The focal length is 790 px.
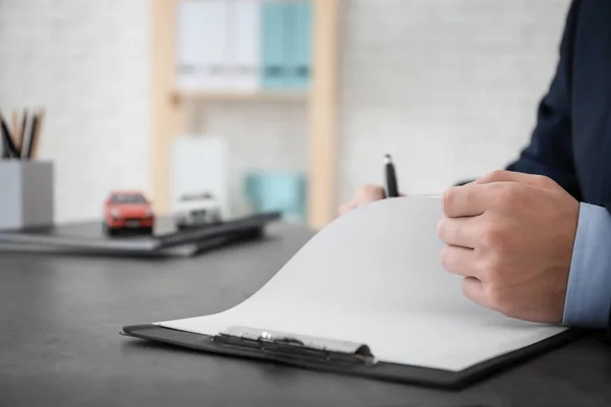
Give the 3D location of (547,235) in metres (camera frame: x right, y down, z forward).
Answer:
(0.20, 0.03, 0.64)

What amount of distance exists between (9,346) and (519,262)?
1.30 feet

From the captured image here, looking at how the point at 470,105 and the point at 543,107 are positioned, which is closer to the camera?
the point at 543,107

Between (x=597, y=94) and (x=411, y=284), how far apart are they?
0.56 metres

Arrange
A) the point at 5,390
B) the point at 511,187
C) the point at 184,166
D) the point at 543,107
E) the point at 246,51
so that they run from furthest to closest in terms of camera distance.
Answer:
the point at 246,51 → the point at 184,166 → the point at 543,107 → the point at 511,187 → the point at 5,390

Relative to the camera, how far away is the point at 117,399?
0.44 meters

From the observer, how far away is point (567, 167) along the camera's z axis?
1201mm

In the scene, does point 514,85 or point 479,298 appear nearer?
point 479,298

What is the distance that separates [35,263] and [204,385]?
2.09 ft

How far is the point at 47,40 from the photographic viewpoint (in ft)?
12.0

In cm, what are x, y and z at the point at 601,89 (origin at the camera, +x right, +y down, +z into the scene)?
(41, -16, 109)

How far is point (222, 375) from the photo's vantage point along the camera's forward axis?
19.1 inches

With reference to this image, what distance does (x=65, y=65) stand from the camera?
3.64 m

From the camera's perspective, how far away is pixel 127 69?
3.54 metres

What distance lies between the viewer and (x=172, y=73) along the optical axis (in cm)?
314

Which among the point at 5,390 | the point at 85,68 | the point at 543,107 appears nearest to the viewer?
the point at 5,390

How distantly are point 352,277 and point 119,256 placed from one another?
1.66 ft

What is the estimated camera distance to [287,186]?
3104 millimetres

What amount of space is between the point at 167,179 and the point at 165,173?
0.03m

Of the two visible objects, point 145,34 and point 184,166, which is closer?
point 184,166

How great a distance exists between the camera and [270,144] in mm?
3242

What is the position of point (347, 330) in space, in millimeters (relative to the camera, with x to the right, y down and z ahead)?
(32, 96, 596)

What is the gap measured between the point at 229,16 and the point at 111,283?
2.32 meters
